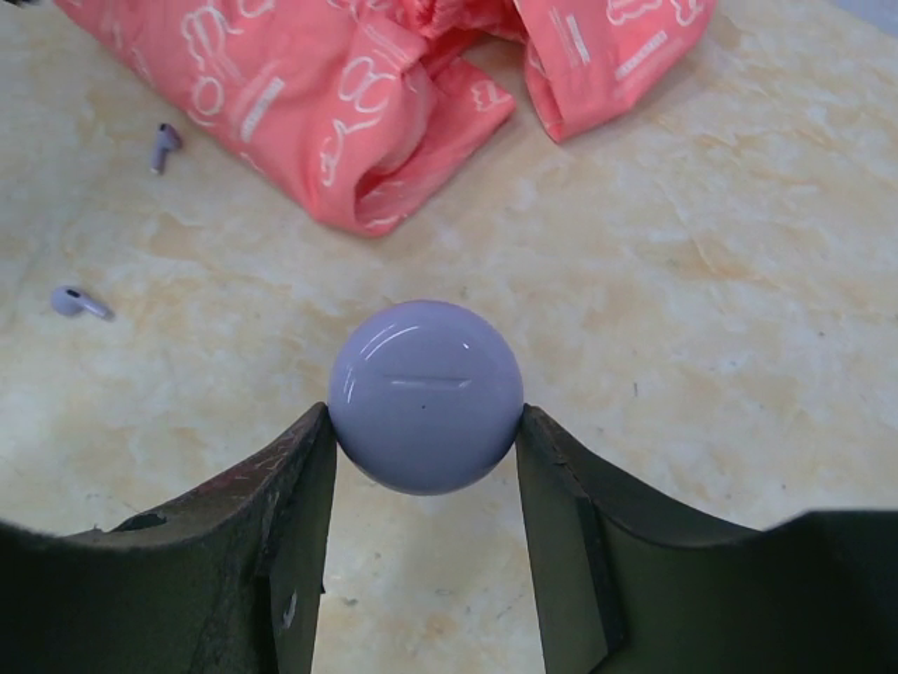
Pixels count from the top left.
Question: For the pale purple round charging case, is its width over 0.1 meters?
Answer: no

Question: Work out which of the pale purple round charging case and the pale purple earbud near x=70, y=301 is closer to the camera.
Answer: Going with the pale purple round charging case.

